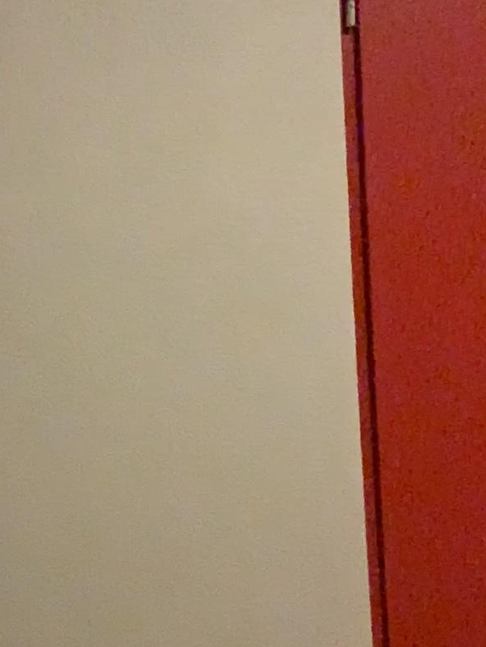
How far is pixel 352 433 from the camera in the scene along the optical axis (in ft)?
10.5

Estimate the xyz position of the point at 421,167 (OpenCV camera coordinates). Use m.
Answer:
(0.42, -0.37, 3.21)

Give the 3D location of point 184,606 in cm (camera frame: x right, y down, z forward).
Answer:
(-14, 69, 315)

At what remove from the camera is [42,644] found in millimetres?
3101

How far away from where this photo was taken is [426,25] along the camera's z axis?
10.4ft

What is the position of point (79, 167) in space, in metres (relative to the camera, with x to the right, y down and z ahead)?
(-0.38, -0.36, 3.04)

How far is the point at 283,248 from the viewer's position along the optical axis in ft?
10.3

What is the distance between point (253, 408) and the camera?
3.14 meters

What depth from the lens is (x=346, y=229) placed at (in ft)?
10.4

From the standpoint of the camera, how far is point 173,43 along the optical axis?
3055 millimetres

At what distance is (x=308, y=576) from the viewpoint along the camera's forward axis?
3189 millimetres

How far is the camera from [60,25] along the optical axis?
301 cm
